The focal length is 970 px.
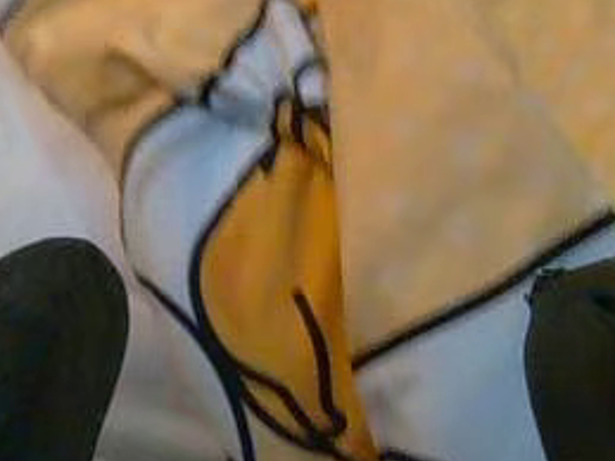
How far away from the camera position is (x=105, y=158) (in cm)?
44.9

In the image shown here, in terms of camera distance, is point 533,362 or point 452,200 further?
point 452,200

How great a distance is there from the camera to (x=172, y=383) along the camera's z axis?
1.438ft

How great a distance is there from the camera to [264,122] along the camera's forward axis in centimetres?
41.0

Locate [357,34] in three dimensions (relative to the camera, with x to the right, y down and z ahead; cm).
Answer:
(1.9, -7.7, 38.2)

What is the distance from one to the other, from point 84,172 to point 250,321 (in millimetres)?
132

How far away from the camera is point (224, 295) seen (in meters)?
0.40

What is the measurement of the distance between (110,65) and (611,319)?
37.8 centimetres

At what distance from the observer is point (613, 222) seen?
334mm

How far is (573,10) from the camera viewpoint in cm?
45.6

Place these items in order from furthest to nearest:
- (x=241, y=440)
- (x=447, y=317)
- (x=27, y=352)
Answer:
1. (x=241, y=440)
2. (x=447, y=317)
3. (x=27, y=352)

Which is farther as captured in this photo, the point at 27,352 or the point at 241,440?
the point at 241,440

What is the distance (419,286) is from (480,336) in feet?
0.09

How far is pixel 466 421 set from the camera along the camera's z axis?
337 mm

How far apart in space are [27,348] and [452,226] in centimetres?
27.7

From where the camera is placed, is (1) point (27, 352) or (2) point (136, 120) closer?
(1) point (27, 352)

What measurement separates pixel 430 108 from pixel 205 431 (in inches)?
7.28

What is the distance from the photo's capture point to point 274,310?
0.40 meters

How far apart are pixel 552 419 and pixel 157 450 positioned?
0.37 meters

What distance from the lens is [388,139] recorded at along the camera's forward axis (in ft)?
1.17

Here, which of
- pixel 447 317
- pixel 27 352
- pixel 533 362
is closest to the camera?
pixel 27 352

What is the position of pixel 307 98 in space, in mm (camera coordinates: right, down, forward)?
(0, -54, 398)

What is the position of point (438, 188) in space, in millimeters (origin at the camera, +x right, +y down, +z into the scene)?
(46, -14, 345)
